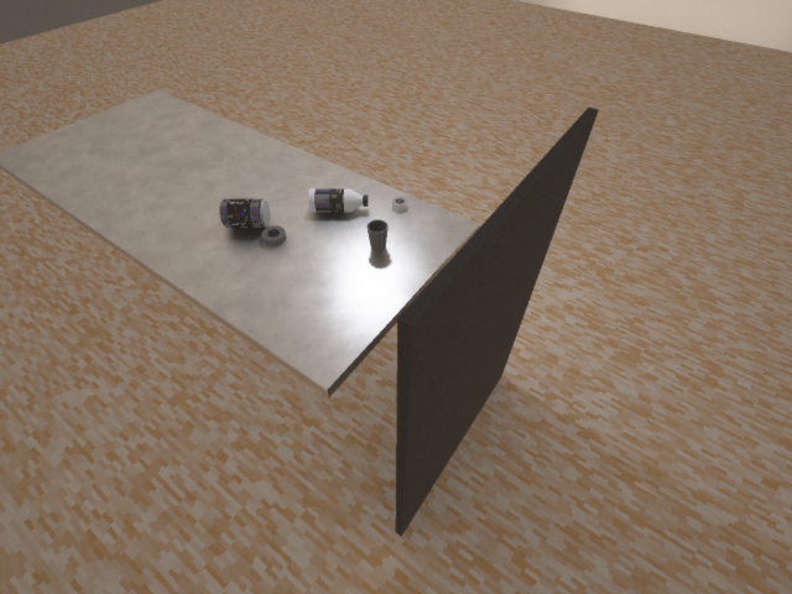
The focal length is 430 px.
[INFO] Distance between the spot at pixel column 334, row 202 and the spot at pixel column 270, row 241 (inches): 8
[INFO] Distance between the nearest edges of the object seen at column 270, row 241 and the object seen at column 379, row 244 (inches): 9
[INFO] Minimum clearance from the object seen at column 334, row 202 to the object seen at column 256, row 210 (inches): 4
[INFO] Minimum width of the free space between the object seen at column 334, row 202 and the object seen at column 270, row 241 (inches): 4
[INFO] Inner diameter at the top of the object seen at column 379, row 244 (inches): 2
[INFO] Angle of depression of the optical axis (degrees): 49
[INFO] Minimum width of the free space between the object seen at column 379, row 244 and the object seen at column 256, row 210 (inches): 11
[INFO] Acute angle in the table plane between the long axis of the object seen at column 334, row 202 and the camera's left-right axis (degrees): 0
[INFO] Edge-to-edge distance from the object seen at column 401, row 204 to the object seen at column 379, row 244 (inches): 5
